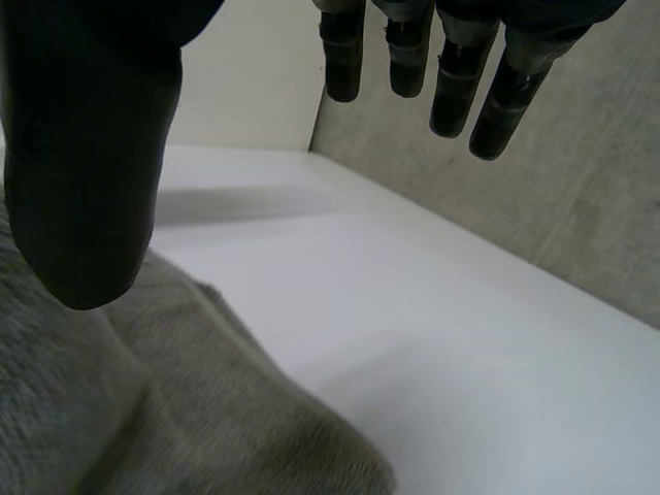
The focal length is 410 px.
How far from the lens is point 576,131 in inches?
23.24

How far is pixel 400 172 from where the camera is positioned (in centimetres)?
82.0

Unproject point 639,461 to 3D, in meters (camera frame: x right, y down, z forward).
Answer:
(0.268, 0.186, 0.346)

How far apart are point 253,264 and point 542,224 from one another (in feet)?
1.516

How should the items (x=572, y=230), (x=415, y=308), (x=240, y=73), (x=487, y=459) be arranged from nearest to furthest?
1. (x=487, y=459)
2. (x=415, y=308)
3. (x=572, y=230)
4. (x=240, y=73)

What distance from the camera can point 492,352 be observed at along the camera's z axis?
42.9 centimetres

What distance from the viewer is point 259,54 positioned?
0.788 m

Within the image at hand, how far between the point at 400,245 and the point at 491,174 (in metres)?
0.230

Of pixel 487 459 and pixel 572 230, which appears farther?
pixel 572 230

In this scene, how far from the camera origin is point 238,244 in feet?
1.629

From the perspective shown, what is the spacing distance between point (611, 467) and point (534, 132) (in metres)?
0.477

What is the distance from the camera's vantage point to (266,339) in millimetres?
363

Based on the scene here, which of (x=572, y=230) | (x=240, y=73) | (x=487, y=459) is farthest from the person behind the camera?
(x=240, y=73)

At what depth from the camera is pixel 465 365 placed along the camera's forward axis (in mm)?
396

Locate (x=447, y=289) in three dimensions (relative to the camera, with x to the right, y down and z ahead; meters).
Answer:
(0.154, 0.058, 0.519)

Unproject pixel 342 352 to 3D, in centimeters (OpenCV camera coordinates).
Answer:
(1.5, 9.9, 37.1)

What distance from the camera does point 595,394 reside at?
1.356 ft

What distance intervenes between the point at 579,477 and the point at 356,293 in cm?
25.5

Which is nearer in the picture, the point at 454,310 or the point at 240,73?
the point at 454,310

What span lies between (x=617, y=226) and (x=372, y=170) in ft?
1.487

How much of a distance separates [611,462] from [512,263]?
1.117 feet

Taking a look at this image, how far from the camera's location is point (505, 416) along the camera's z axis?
13.71 inches

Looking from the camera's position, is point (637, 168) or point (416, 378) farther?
point (637, 168)
